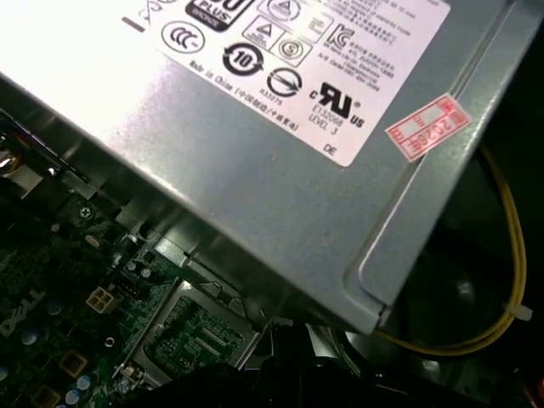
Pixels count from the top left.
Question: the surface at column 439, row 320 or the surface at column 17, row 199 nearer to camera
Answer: The surface at column 17, row 199

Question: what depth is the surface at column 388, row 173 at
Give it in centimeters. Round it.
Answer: 5 centimetres

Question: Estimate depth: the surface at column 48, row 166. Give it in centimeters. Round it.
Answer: 18 centimetres

